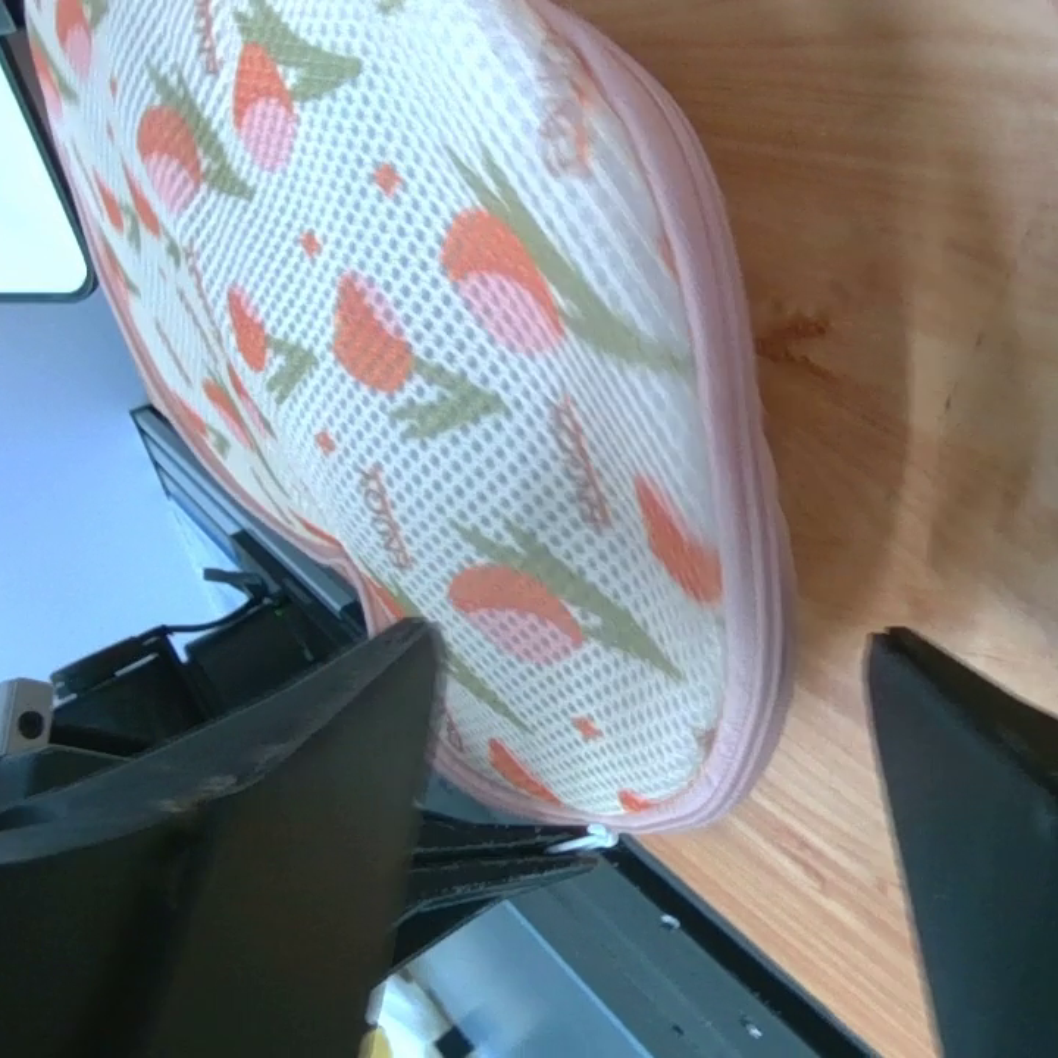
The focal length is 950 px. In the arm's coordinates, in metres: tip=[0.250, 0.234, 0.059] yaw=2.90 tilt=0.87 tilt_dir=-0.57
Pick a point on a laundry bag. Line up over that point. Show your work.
Laundry bag: pixel (393, 185)
Going straight down, the gripper lands at: (667, 622)
Error right in the picture ≈ -0.053 m
Error up in the picture ≈ 0.060 m
Picture right, in the arm's axes = (cos(yaw), sin(yaw)) = (cos(2.90), sin(2.90)) = (-0.971, 0.239)
Picture up, in the arm's axes = (-sin(yaw), cos(yaw)) = (-0.239, -0.971)
Move = error right × picture right + error up × picture up = -0.053 × (-0.971, 0.239) + 0.060 × (-0.239, -0.971) = (0.037, -0.071) m
New position = tip + move = (0.250, 0.234) + (0.037, -0.071) = (0.287, 0.163) m
Distance to move = √(0.037² + (-0.071)²) = 0.080 m
Lined up before moving (within 0.02 m)? 0.080 ≥ 0.02, so no
